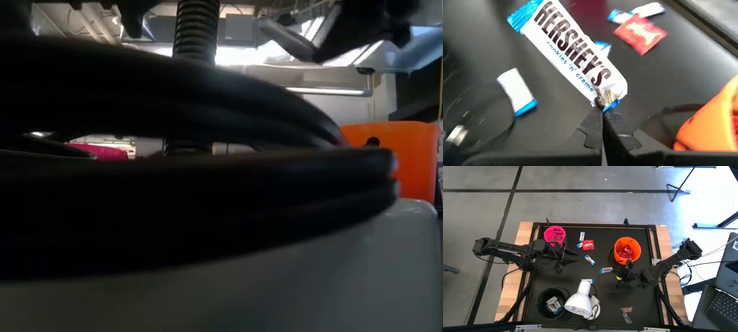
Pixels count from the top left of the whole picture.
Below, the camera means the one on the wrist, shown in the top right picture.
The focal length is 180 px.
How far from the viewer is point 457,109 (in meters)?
0.273

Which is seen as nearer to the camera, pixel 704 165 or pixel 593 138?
pixel 704 165

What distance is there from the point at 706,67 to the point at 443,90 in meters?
0.489

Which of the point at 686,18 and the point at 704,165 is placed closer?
the point at 704,165

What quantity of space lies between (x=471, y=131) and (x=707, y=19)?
1.758 ft

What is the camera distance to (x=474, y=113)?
0.893ft

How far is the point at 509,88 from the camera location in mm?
286

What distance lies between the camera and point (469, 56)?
1.069 feet

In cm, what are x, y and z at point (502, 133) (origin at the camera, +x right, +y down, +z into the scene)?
(-13.2, 7.5, 26.1)

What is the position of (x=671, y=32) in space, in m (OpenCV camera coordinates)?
(0.186, -0.116, 0.414)

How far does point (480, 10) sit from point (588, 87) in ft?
1.372

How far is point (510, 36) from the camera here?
0.361 m

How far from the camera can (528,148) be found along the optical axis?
25.4 cm

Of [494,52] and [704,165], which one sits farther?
[494,52]

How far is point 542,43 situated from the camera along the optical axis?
0.097m

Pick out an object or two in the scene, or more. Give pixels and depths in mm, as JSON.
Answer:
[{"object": "white-and-blue bar", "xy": [572, 45], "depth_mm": 97}]

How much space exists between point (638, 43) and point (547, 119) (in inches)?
9.46

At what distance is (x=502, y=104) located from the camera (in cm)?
28.4
